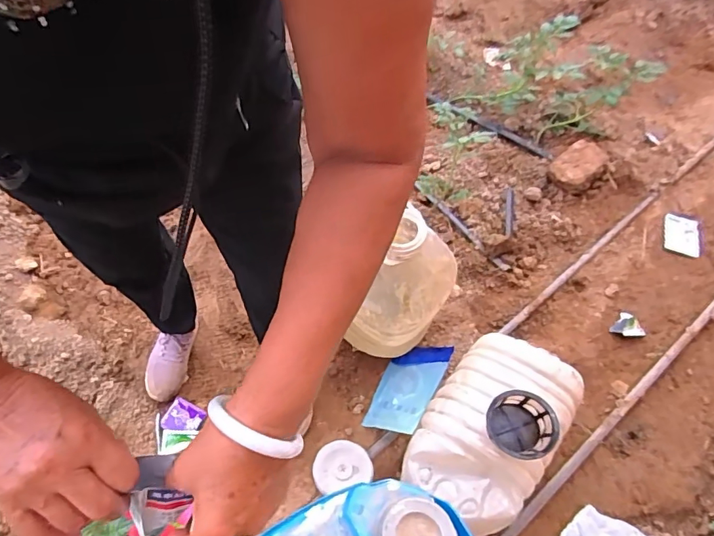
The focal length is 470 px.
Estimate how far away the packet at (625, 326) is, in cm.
119.9
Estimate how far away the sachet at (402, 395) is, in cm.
109.6
